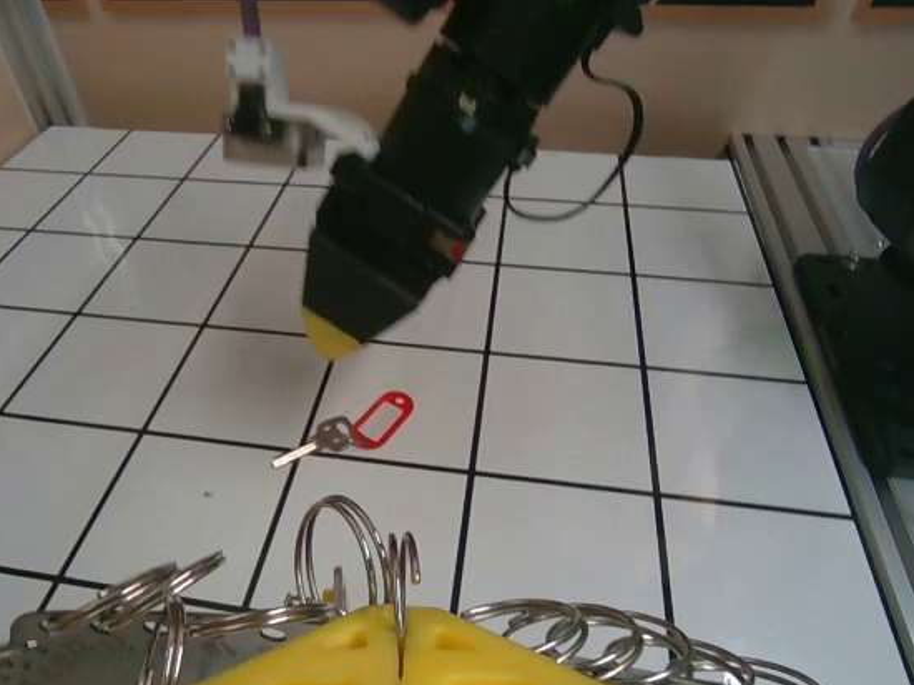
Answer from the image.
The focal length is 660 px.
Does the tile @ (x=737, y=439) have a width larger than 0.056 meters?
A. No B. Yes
B. Yes
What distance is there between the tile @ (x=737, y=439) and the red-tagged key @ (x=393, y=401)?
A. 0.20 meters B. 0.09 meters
A. 0.20 meters
